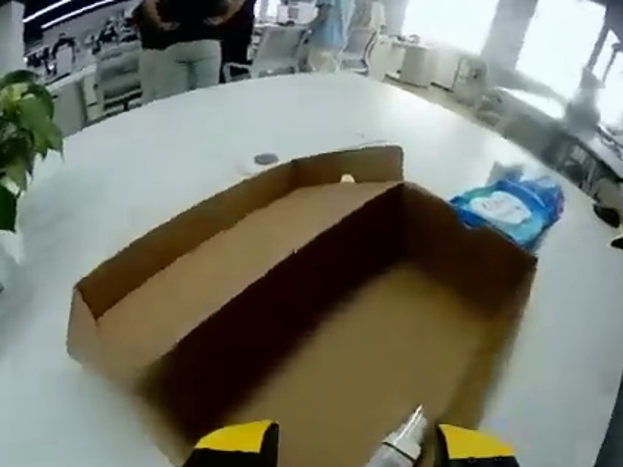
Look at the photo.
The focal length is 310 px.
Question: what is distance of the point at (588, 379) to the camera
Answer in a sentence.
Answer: The point at (588, 379) appears at a camera distance of 8.2 inches.

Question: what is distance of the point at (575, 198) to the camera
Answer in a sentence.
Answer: The point at (575, 198) appears at a camera distance of 21.2 inches.

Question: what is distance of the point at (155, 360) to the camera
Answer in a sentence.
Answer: The point at (155, 360) appears at a camera distance of 5.7 inches.

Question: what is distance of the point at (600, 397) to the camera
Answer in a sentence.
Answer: The point at (600, 397) appears at a camera distance of 7.5 inches.

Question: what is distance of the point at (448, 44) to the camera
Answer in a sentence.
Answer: The point at (448, 44) appears at a camera distance of 136.7 inches.

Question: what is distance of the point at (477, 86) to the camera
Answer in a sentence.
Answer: The point at (477, 86) appears at a camera distance of 133.9 inches.

